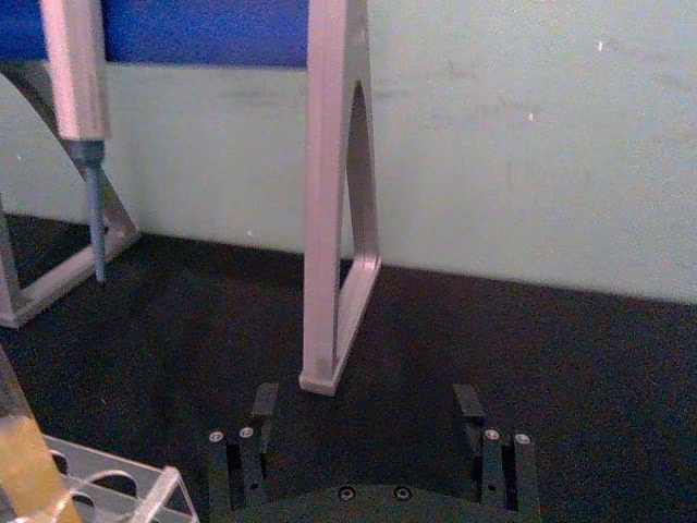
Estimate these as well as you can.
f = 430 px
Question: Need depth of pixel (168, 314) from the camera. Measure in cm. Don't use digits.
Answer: thirty-eight centimetres

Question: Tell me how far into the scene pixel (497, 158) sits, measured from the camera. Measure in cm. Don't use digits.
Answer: thirty-six centimetres

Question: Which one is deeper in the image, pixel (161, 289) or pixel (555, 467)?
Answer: pixel (161, 289)

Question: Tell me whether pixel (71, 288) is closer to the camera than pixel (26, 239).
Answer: yes

